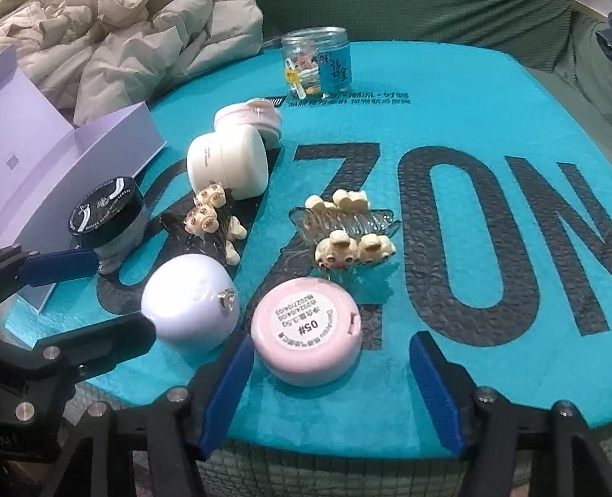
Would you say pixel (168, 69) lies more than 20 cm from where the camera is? yes
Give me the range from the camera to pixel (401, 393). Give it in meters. roughly 0.113 m
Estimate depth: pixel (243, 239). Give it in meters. roughly 0.189 m
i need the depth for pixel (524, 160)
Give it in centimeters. roughly 20.0 cm
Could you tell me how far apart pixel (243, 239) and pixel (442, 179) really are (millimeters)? roughly 147 mm
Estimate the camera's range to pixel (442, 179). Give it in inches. roughly 7.7 in
